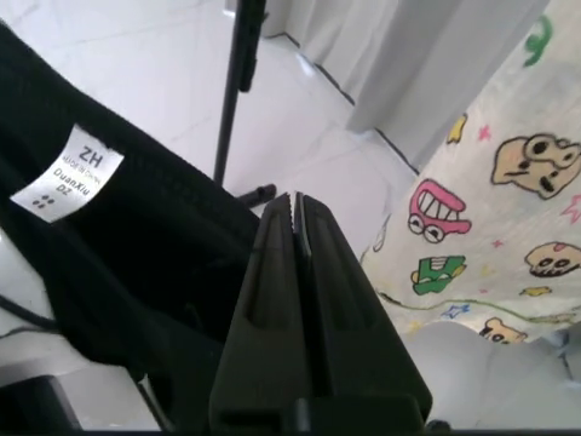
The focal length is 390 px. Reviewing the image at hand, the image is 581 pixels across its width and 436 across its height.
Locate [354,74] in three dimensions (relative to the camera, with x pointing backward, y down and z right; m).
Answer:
(-1.346, -0.487, 0.213)

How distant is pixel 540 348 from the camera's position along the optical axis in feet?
3.48

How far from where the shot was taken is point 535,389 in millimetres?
994

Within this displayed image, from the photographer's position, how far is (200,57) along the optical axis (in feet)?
4.47

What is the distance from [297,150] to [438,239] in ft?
3.19

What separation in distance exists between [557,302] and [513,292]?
0.04m

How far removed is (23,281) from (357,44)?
1.18 m

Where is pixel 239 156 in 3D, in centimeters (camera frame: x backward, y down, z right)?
(-116.9, -18.4, -15.5)

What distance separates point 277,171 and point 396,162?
39.9cm

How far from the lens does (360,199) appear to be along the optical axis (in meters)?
1.18

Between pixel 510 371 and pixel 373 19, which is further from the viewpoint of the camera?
pixel 373 19

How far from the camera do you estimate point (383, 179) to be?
4.082 feet

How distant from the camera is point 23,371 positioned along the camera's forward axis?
56.9cm

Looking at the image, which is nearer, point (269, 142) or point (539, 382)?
point (539, 382)

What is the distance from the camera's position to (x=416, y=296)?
337 millimetres

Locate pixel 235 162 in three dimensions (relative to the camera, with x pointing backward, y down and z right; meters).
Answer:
(-1.155, -0.164, -0.164)

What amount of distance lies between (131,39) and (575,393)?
1.69 m

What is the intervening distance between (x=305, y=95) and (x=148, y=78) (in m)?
0.53

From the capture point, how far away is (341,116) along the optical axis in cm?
135.0

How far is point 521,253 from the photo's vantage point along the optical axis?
0.983 ft
